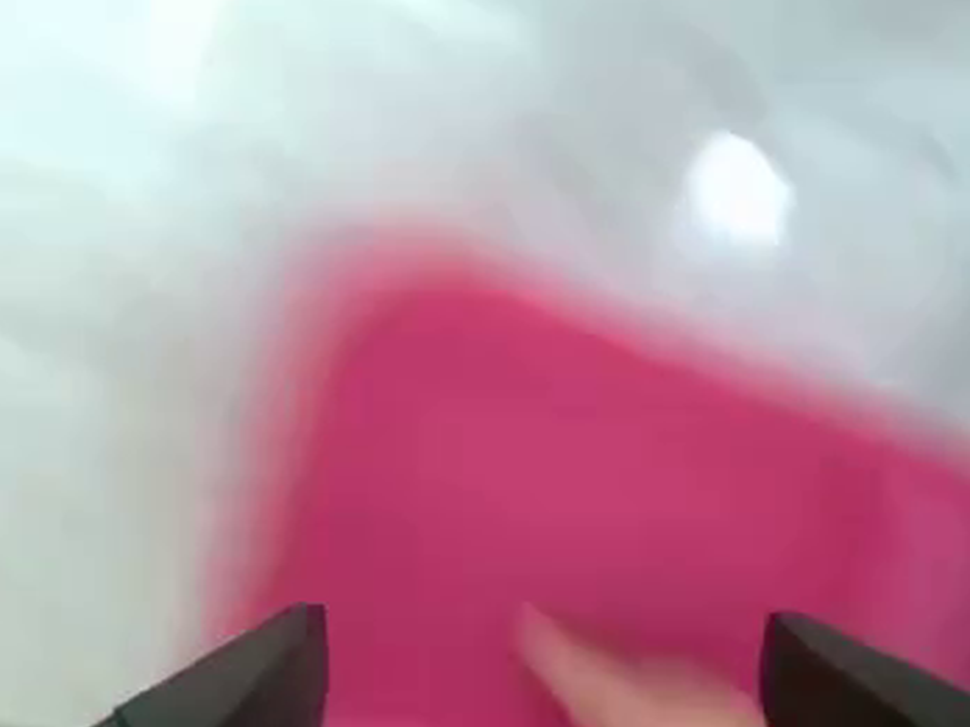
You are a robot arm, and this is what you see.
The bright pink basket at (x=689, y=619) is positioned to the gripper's right.
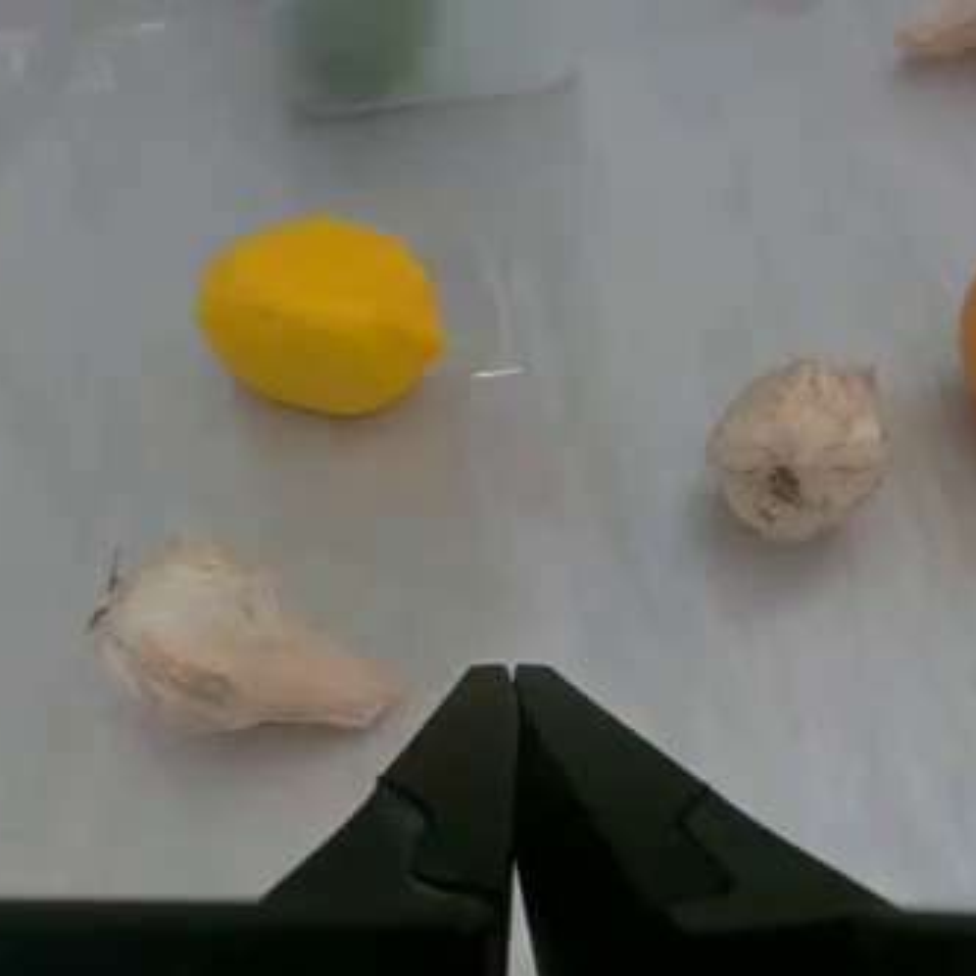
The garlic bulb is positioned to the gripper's left.
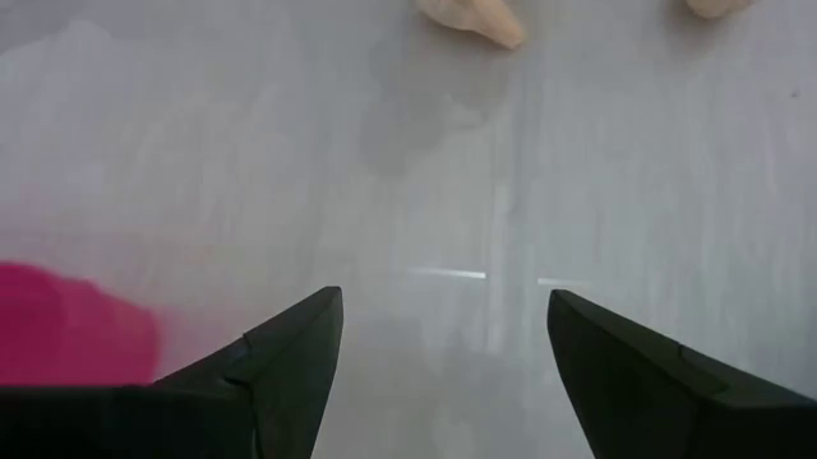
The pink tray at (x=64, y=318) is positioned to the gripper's left.
